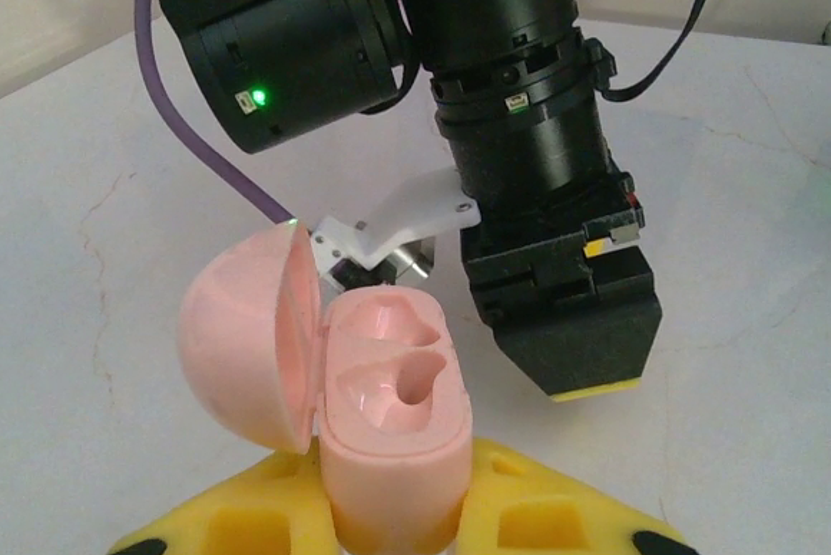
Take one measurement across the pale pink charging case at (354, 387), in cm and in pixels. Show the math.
Physical size ≈ 4.5 cm
Edges: (220, 255), (464, 496)
Size in pixels = √((464 − 220)² + (496 − 255)²) = 343 px
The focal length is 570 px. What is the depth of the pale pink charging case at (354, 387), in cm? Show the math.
Distance from the camera = focal length × physical size ÷ size in pixels = 570 × 4.5 ÷ 343 = 7.5 cm
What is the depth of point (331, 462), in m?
0.068
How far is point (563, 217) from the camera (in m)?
0.196
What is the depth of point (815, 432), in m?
0.247
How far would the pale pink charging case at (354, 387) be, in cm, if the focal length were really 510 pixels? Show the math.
Distance from the camera = focal length × physical size ÷ size in pixels = 510 × 4.5 ÷ 343 = 6.7 cm
